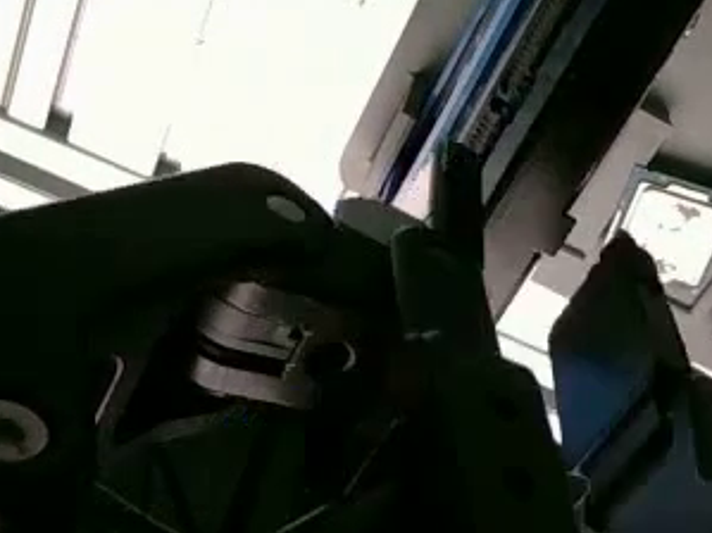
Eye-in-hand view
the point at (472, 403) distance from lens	87 mm
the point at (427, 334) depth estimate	100 mm
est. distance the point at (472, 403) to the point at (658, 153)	238 mm
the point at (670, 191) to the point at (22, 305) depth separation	213 mm
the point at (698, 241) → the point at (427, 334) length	229 mm
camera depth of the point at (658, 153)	302 mm
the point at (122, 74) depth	328 mm
